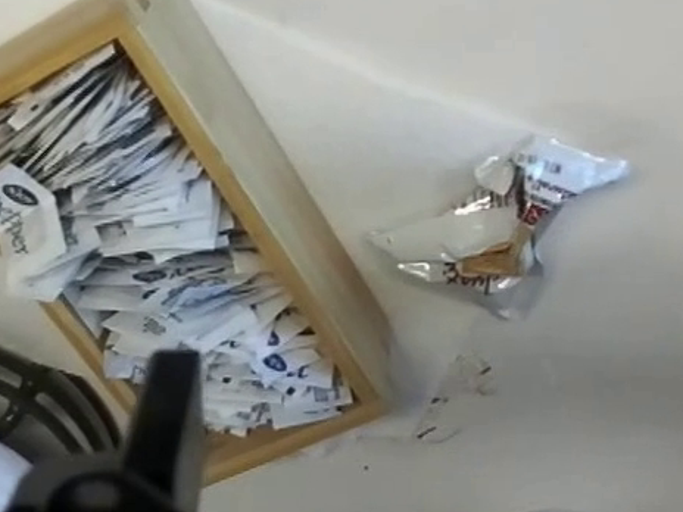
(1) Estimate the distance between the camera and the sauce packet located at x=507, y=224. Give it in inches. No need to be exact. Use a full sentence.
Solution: The scene depth at the sauce packet located at x=507, y=224 is 16 inches.
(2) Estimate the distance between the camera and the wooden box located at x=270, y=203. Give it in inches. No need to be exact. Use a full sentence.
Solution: The scene depth at the wooden box located at x=270, y=203 is 15 inches.
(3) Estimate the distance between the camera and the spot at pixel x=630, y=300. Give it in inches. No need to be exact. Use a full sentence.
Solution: The scene depth at the spot at pixel x=630, y=300 is 18 inches.
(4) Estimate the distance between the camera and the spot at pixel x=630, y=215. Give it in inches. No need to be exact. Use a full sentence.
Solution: The scene depth at the spot at pixel x=630, y=215 is 17 inches.
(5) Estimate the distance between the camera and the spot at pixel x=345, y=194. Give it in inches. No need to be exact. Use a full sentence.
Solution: The scene depth at the spot at pixel x=345, y=194 is 17 inches.
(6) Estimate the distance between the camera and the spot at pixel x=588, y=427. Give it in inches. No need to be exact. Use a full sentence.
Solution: The scene depth at the spot at pixel x=588, y=427 is 19 inches.
